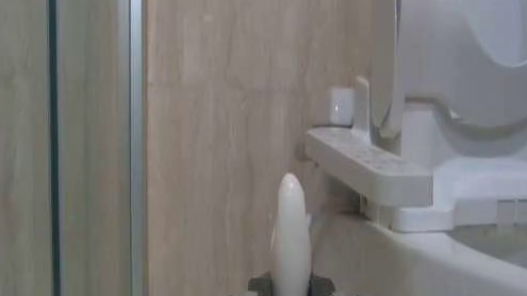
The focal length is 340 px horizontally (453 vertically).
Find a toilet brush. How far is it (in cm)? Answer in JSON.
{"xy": [291, 250], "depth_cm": 18.2}
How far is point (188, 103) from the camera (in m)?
0.799
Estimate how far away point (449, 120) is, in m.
0.530
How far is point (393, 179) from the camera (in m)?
0.329
